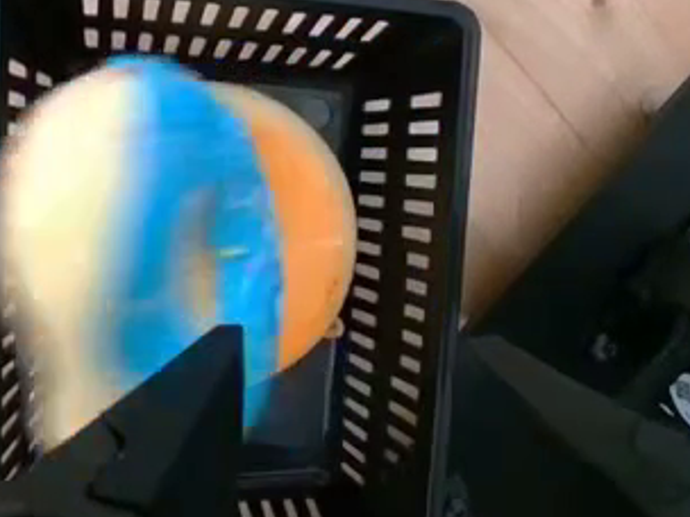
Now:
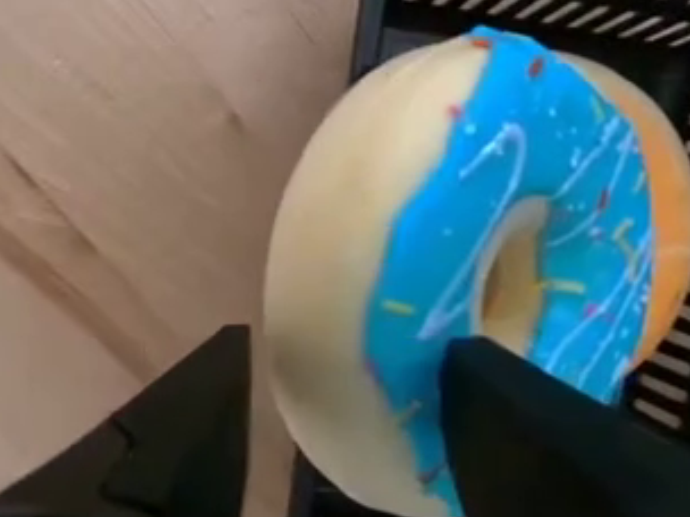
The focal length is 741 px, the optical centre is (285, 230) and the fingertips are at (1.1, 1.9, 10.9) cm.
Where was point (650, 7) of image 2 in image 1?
[287, 41]
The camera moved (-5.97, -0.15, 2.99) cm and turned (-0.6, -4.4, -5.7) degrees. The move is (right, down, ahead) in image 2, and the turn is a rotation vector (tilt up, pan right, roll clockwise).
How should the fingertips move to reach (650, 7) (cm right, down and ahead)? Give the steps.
Match in image 1: (287, 41)
Lens distortion: small
Corrected for the turn = (287, 41) rotated by (0.6, 4.4, 5.7) degrees = (363, 36)
Disparity in x = 363 - 650 = -287 px
Pixels from centre = 363 - 285 = 78 px
Depth = (focal length * move right - pixels from centre * move ahead) / disparity = (741 * (-5.97) - 78 * 2.99) / (-287) = (-4423.77 - 233.22) / (-287) = -4656.99 / (-287) = 16.2 cm
Right of the camera = (x - centre x) * depth / focal length = (650 - 285) * 16.2 / 741 = 8.0 cm
Down from the camera = (y - centre y) * depth / focal length = (7 - 230) * 16.2 / 741 = -4.9 cm
Offset = (right, down, depth) - fingertips = (8.0, -4.9, 16.2) - (1.1, 1.9, 10.9) = (6.9, -6.8, 5.3) cm
Would closing now pinch that exact spot? no
